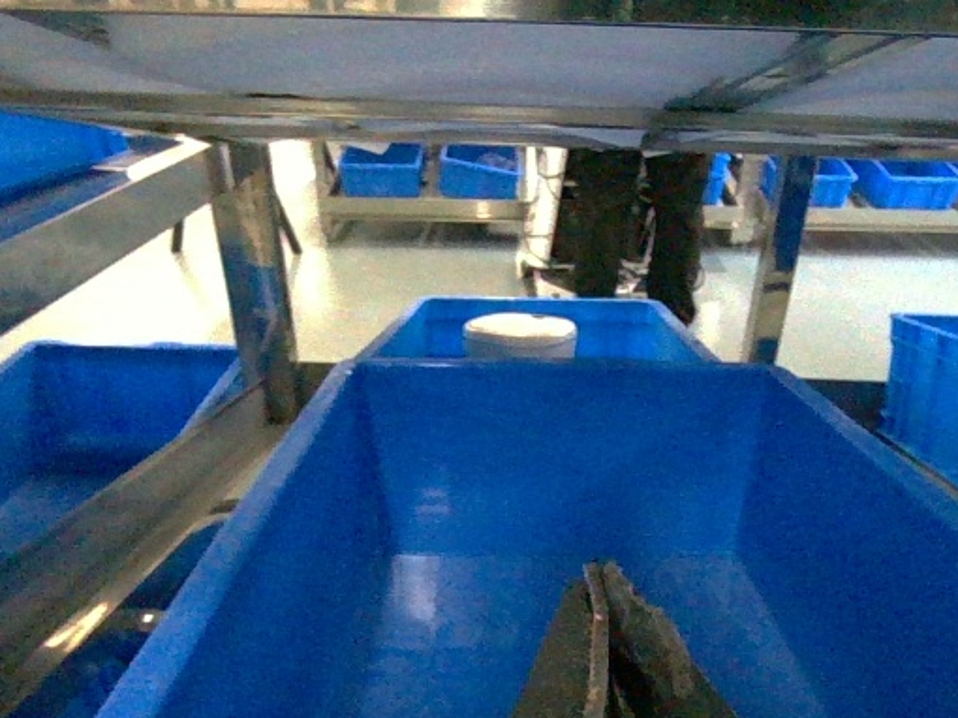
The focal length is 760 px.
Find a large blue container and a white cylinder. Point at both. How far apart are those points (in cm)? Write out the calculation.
Large blue container: pixel (382, 598), depth: about 58.9 cm
White cylinder: pixel (509, 335), depth: about 91.9 cm
Difference across the image: about 26.6 cm
Depth difference = 91.9 - 58.9 = 33.0 cm
Total distance = sqrt(difference across the image^2 + depth difference^2) = sqrt(26.6^2 + 33.0^2) = 42.4 cm
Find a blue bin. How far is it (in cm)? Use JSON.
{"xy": [618, 327], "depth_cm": 105.2}
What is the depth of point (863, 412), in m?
1.06
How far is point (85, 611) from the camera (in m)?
0.60
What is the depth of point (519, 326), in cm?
95.3
